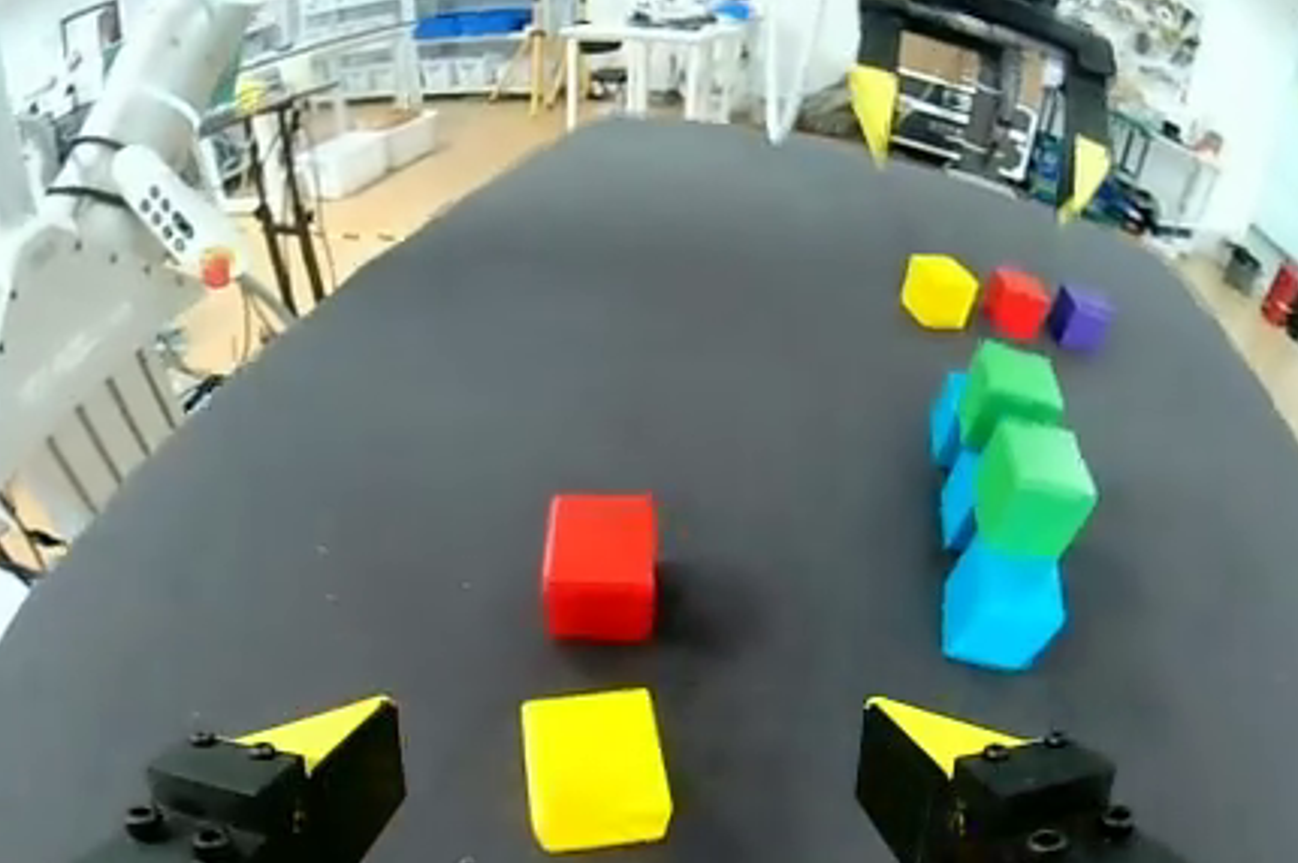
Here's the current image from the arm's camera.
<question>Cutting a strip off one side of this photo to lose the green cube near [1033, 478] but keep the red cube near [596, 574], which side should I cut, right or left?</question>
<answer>right</answer>
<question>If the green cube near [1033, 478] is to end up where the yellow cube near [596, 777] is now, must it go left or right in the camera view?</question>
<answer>left</answer>
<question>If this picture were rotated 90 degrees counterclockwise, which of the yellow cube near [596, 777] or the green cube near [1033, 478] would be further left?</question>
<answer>the green cube</answer>
